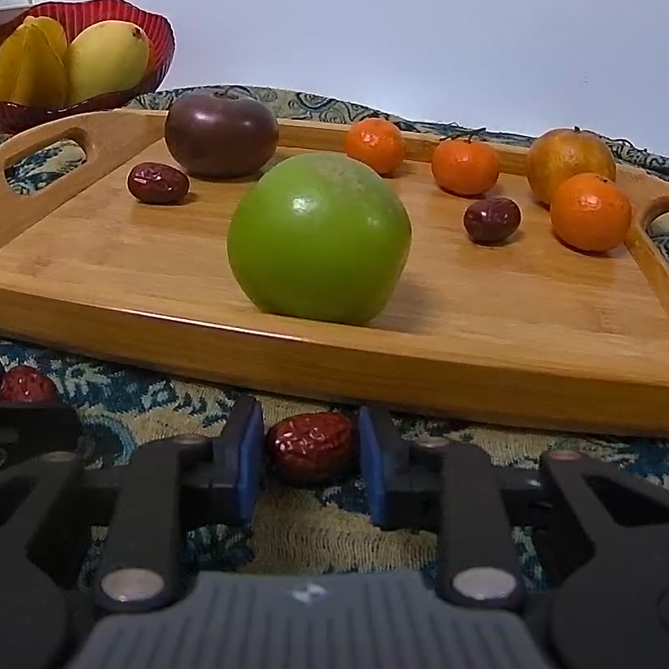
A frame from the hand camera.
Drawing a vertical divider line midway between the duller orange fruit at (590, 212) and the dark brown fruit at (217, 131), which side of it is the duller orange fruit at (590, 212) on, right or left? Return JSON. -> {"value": "right"}
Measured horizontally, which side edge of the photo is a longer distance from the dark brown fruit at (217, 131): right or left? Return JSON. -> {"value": "right"}
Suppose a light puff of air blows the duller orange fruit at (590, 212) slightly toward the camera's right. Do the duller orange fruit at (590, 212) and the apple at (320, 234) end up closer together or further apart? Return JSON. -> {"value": "further apart"}
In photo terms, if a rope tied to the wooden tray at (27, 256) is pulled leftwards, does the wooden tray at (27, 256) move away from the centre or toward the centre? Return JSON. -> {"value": "away from the centre"}
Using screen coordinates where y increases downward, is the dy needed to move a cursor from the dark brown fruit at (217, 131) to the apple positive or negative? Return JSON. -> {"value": "positive"}
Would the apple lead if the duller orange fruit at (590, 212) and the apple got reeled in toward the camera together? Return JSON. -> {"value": "yes"}
